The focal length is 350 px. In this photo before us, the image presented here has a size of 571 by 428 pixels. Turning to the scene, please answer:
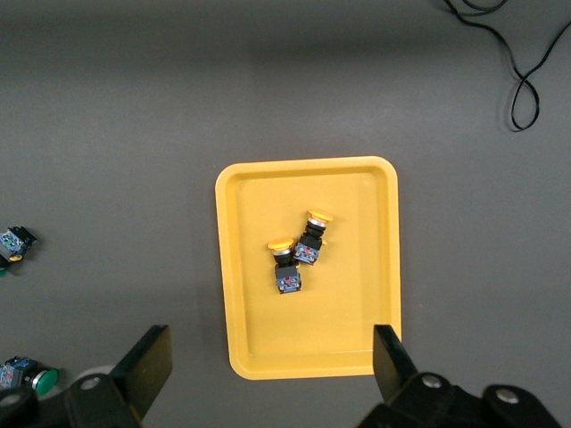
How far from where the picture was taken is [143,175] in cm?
54.0

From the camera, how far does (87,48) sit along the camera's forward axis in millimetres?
520

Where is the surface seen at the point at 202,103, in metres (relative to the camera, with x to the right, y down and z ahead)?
(-0.131, -0.170, 0.525)

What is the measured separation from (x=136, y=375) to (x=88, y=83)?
0.545 meters

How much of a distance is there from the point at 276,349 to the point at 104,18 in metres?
0.580

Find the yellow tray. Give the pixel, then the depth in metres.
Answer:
(308, 358), 0.558 metres

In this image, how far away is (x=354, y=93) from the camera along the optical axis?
518 mm

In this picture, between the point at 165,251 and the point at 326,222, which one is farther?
the point at 165,251

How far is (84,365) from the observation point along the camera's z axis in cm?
57.9

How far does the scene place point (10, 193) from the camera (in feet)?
1.800

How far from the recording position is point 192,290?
0.559m

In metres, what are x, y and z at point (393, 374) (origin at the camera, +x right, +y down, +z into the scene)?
(0.036, 0.054, 0.118)

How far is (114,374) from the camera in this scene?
0.116m

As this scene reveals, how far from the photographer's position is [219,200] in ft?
1.667

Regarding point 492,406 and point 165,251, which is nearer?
point 492,406

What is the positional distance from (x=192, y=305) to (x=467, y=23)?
1.978 ft

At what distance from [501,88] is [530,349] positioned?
0.418m

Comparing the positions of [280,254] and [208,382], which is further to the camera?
[208,382]
